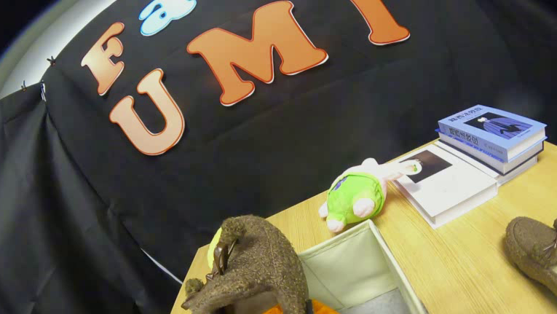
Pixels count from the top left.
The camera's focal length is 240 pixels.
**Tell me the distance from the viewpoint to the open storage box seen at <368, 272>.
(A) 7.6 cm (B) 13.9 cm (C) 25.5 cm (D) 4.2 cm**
C

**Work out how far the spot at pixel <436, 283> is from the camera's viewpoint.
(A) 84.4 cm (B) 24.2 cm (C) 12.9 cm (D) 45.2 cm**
B

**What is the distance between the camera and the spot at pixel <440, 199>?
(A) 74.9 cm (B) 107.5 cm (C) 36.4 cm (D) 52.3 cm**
C

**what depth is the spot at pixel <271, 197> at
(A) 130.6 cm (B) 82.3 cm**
B

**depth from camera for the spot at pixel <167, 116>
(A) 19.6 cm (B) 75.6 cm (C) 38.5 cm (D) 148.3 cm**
B

